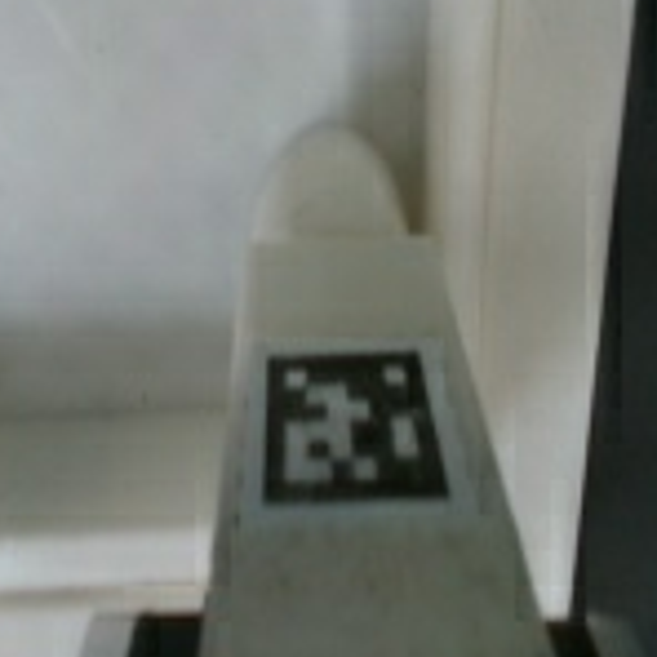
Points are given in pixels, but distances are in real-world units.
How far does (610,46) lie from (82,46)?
93 mm

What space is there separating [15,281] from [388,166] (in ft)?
0.25

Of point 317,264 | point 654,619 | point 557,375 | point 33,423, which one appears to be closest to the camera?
point 317,264

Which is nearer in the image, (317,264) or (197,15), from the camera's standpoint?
(317,264)

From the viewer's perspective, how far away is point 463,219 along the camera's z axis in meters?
0.12

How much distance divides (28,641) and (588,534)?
12.3cm

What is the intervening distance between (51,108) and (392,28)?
0.217ft

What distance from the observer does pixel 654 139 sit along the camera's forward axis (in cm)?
14.5

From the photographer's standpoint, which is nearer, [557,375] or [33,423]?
[557,375]

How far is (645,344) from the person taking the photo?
0.512ft

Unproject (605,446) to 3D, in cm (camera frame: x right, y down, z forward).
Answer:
(6.3, 1.5, 16.2)

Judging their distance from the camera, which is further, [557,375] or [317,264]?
[557,375]

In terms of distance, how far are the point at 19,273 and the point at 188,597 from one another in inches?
2.02

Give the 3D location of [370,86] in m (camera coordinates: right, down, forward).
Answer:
(0.008, -0.026, 0.135)

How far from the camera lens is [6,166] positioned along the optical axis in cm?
13.6

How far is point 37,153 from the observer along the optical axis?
5.34 inches

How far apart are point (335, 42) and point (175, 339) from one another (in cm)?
4.8

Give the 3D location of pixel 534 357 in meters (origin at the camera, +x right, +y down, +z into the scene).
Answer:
(0.036, 0.003, 0.123)

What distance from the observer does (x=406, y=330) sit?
0.09 metres

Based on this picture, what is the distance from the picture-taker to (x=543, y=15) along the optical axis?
0.11 m

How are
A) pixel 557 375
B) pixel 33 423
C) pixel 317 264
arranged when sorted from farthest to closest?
pixel 33 423, pixel 557 375, pixel 317 264

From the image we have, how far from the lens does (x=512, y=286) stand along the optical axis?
0.12 meters

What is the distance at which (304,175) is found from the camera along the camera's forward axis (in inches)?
5.08
